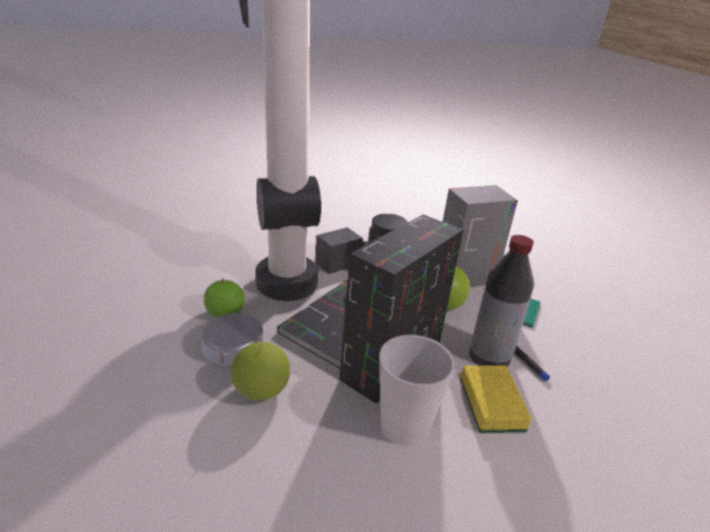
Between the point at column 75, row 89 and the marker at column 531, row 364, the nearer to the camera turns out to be the marker at column 531, row 364.
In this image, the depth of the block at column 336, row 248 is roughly 0.91m.
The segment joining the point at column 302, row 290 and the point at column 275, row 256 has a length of 0.07m.
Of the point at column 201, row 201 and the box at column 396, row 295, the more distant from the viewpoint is the point at column 201, row 201.
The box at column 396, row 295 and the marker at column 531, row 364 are 0.28m apart.
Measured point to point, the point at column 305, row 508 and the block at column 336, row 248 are 0.47m apart.
